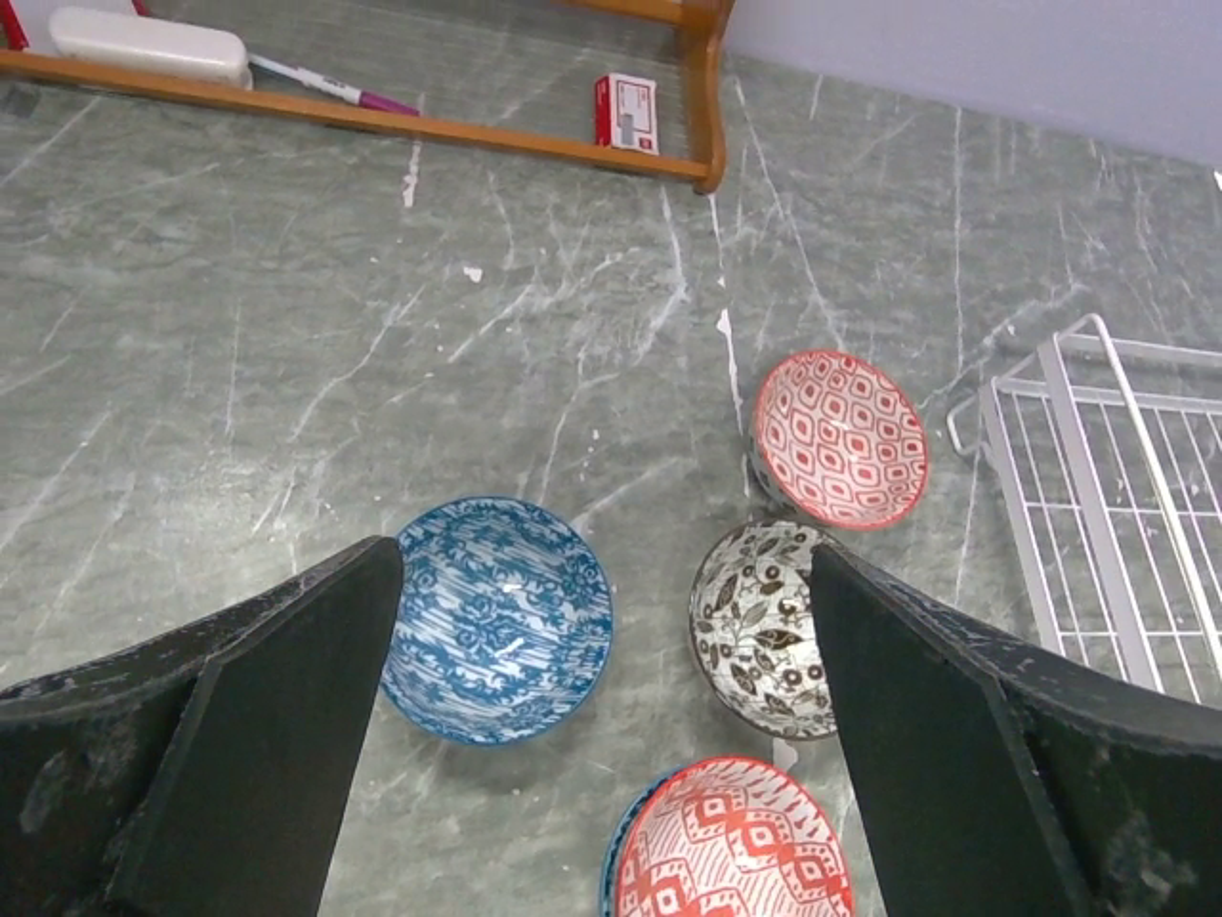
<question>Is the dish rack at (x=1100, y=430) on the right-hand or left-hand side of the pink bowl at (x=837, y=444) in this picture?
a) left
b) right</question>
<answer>b</answer>
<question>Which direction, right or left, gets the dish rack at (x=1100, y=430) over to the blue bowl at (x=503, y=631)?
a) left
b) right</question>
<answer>a</answer>
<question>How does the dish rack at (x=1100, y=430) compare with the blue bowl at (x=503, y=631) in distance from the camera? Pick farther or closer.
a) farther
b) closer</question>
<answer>a</answer>
